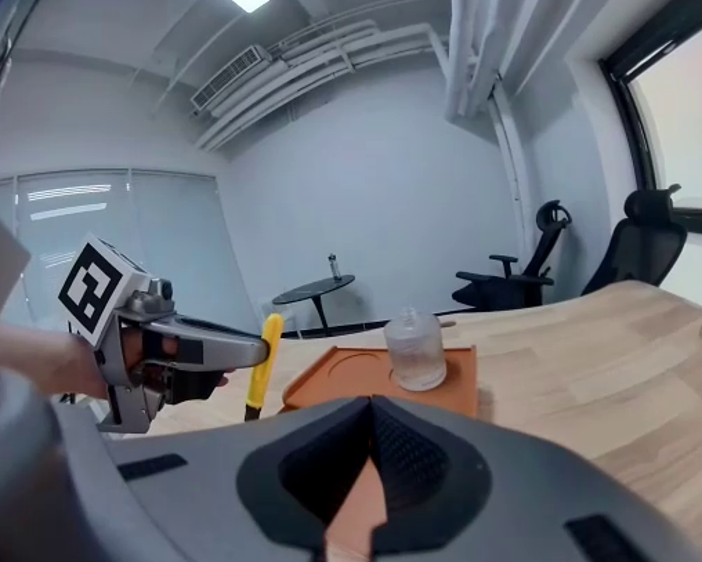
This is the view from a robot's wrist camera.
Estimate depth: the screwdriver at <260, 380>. 0.180 metres
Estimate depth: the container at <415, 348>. 0.209 metres
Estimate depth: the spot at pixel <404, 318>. 0.231 metres
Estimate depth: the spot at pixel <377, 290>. 2.197 metres
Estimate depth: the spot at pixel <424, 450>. 0.068 metres
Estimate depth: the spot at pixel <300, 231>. 2.311 metres
